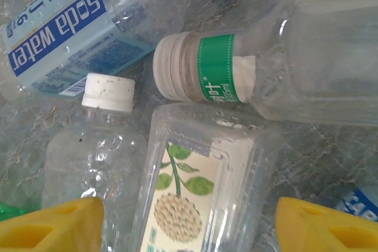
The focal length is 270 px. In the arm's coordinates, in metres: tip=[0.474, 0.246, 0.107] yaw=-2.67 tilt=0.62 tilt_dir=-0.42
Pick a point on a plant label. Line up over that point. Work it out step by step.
Plant label: at (200, 202)
Spot straight below the gripper: (208, 195)
Offset right in the image ≈ -0.004 m
Offset up in the image ≈ -0.004 m
Image right, in the arm's axes = (cos(yaw), sin(yaw)) = (cos(-2.67), sin(-2.67)) = (-0.891, -0.454)
Image up, in the arm's axes = (-sin(yaw), cos(yaw)) = (0.454, -0.891)
Move = offset right · image right + offset up · image up = -0.004 · (-0.891, -0.454) + (-0.004) · (0.454, -0.891) = (0.002, 0.005) m
Target = tip + move = (0.474, 0.246) + (0.002, 0.005) = (0.476, 0.251) m
Distance to move = √(0.002² + 0.005²) = 0.005 m
Lined up before the move (within 0.02 m)? 0.005 < 0.02, so yes
